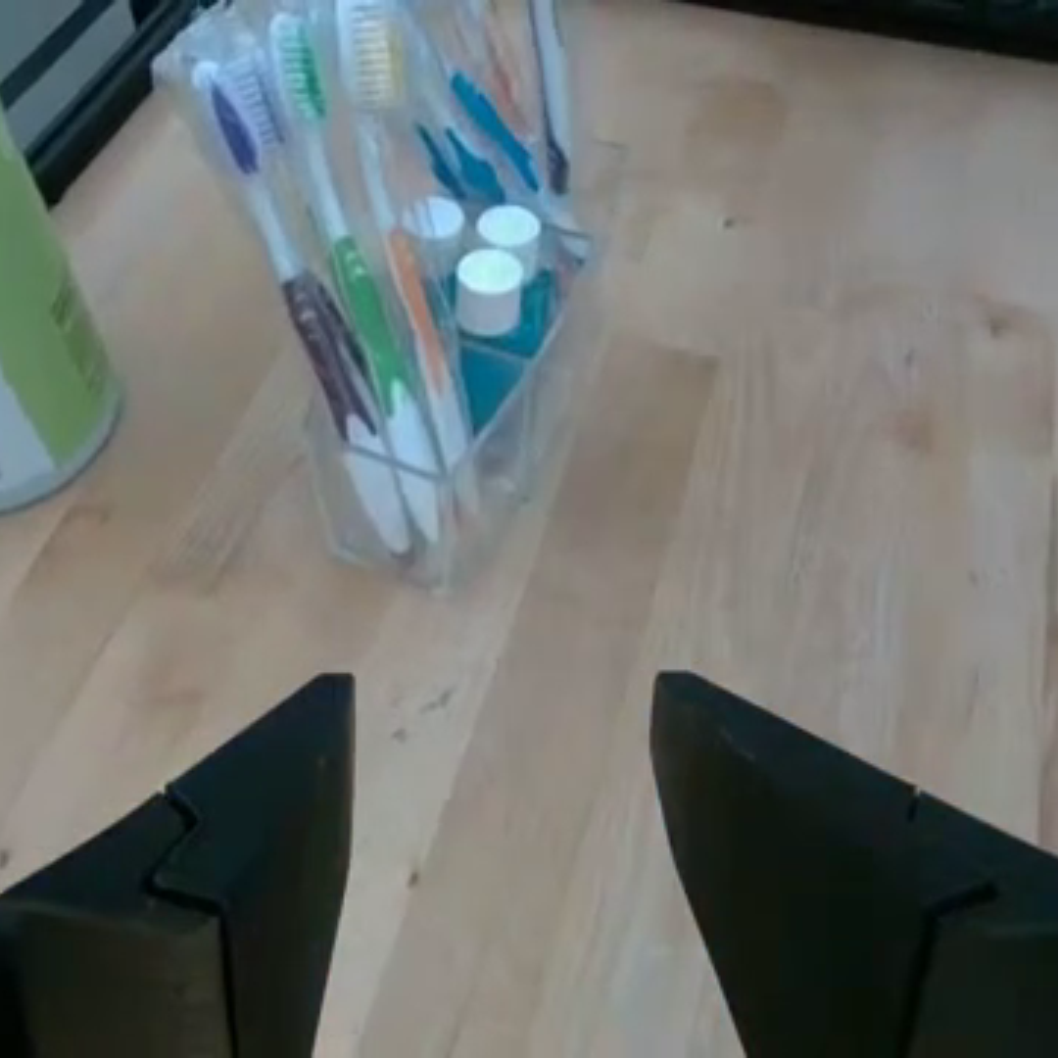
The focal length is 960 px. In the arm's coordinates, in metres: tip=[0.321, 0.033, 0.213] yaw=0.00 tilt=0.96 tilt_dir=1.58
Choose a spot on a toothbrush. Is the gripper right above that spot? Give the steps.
Toothbrush: pixel (230, 86)
Where the gripper would land: (450, 1009)
Offset right in the image ≈ -0.058 m
Offset up in the image ≈ 0.195 m
Image right, in the arm's axes = (cos(yaw), sin(yaw)) = (cos(0.00), sin(0.00)) = (1.000, 0.000)
Image up, in the arm's axes = (-sin(yaw), cos(yaw)) = (0.000, 1.000)
Move = offset right · image right + offset up · image up = -0.058 · (1.000, 0.000) + 0.195 · (0.000, 1.000) = (-0.058, 0.195) m
Target = tip + move = (0.321, 0.033) + (-0.058, 0.195) = (0.263, 0.228) m
Length of the move = √((-0.058)² + 0.195²) = 0.203 m
Lined up (within 0.02 m)? 0.203 ≥ 0.02, so no
